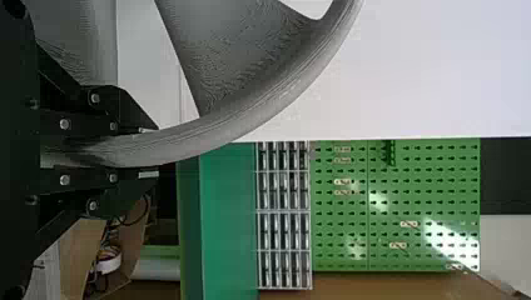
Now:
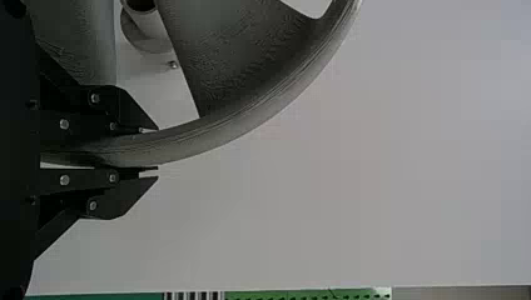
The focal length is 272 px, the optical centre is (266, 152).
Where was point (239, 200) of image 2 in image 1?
[379, 59]
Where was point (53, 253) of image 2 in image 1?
hidden
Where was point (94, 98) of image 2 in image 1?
on the gripper
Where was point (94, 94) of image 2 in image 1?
on the gripper
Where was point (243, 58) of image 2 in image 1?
moved
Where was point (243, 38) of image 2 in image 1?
moved
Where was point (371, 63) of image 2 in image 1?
out of view
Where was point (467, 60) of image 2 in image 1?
out of view
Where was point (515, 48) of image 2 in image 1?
out of view
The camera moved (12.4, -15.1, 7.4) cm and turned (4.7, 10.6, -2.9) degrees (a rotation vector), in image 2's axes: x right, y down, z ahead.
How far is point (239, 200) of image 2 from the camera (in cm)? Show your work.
Same point in image 1: (379, 59)
Lens distortion: small
With the camera's turn undone = (379, 59) rotated by (-4.7, -10.6, 2.9) degrees = (325, 92)
Shift in y = 92 - 200 = -108 px
Pixels from centre = 92 - 152 = -60 px
Depth = (focal length * move down - pixels from centre * move ahead) / shift = (272 * (-15.1) - (-60) * 7.4) / (-108) = (-4107.2 - (-444)) / (-108) = -3663.2 / (-108) = 33.9 cm
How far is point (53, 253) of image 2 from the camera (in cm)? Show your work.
Same point in image 1: hidden, so can't triangulate
Depth ≈ 30.9 cm
